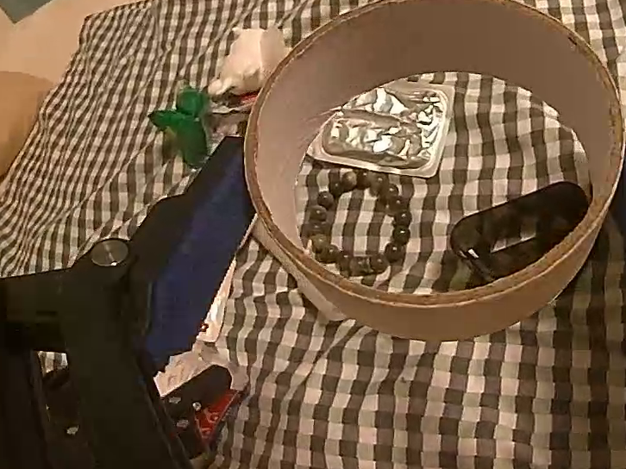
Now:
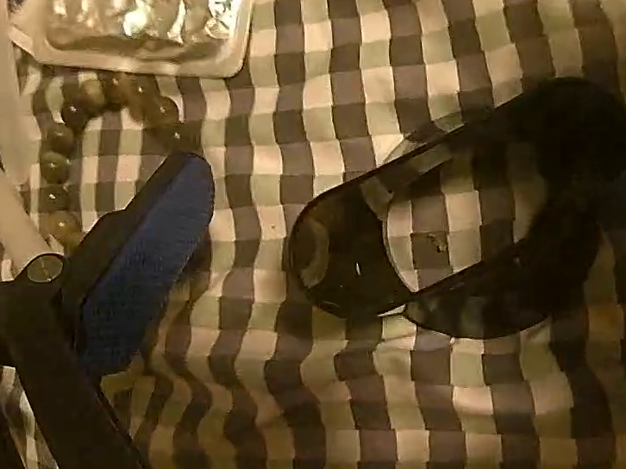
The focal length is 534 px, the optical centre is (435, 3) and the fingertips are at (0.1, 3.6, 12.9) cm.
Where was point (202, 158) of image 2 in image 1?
[408, 213]
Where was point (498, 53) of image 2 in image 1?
[555, 175]
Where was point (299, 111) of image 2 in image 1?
[461, 196]
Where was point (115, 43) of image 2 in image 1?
[367, 155]
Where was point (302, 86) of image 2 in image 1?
[464, 185]
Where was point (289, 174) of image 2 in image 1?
[452, 223]
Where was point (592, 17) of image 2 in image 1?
[600, 162]
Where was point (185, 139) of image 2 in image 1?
[401, 204]
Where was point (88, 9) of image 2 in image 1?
[353, 136]
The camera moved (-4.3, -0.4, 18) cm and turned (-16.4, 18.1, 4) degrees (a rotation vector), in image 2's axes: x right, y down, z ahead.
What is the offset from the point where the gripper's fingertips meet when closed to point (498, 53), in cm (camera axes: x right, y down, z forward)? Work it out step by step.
Match in image 1: (555, 175)
Lens distortion: too large to triangulate
Depth ~ 14.9 cm
Right of the camera = (x - centre x) * depth / focal length = (498 - 435) * 14.9 / 534 = 1.8 cm
Down from the camera = (y - centre y) * depth / focal length = (53 - 3) * 14.9 / 534 = 1.4 cm
From the fingertips = (right, down, depth) - fingertips = (1.8, 1.4, 14.9) - (0.1, 3.6, 12.9) = (1.7, -2.2, 2.0) cm
Between the fingers? no
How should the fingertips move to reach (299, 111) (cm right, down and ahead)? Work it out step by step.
Match in image 1: (461, 196)
Lens distortion: too large to triangulate
Depth ~ 15.5 cm
Right of the camera ~ -4.1 cm
Down from the camera ~ 3.3 cm
From the fingertips = (right, down, depth) - fingertips = (-4.1, 3.3, 15.5) - (0.1, 3.6, 12.9) = (-4.2, -0.3, 2.6) cm
Between the fingers? no
